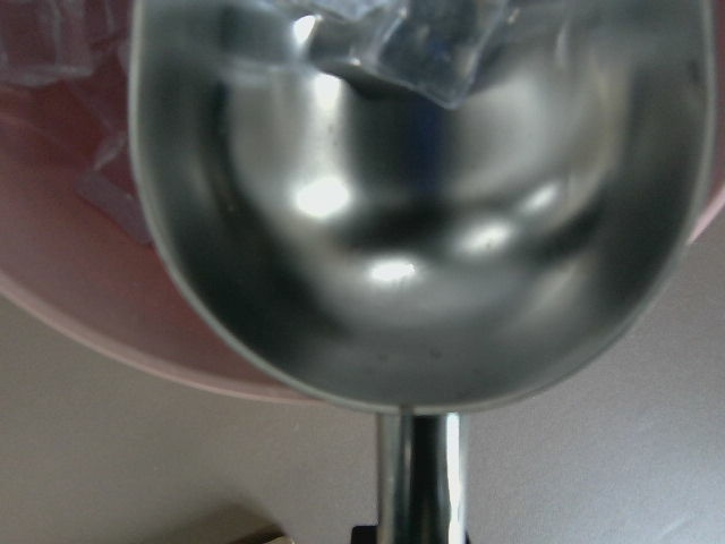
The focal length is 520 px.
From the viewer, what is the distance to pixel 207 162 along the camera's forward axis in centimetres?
9.7

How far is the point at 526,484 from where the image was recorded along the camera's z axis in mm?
245

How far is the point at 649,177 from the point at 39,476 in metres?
0.241

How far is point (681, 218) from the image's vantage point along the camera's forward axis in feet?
0.314

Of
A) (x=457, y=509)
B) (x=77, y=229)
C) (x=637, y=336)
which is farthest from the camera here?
(x=637, y=336)

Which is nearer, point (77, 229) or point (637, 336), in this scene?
point (77, 229)

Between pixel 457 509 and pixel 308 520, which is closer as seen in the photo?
pixel 457 509

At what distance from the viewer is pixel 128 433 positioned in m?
0.213

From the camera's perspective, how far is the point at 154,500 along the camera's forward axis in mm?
222

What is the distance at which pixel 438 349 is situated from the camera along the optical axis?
0.322ft

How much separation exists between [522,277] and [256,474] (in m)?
0.168

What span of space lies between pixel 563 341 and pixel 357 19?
7.6 centimetres

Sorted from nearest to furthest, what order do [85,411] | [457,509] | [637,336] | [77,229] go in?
[457,509], [77,229], [85,411], [637,336]

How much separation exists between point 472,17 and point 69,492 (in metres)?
0.231

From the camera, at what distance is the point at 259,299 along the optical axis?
3.87 inches

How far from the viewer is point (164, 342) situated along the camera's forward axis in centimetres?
11.2

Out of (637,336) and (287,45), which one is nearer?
(287,45)

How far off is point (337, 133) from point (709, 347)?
0.716ft

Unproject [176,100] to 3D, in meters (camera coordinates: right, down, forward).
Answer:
(-0.033, -0.030, 0.092)

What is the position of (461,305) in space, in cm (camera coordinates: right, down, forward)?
(1.9, 0.7, 10.3)

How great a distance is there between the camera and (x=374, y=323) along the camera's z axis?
0.101 m

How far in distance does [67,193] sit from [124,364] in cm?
10.4

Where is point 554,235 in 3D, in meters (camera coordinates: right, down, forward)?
(0.038, -0.007, 0.104)
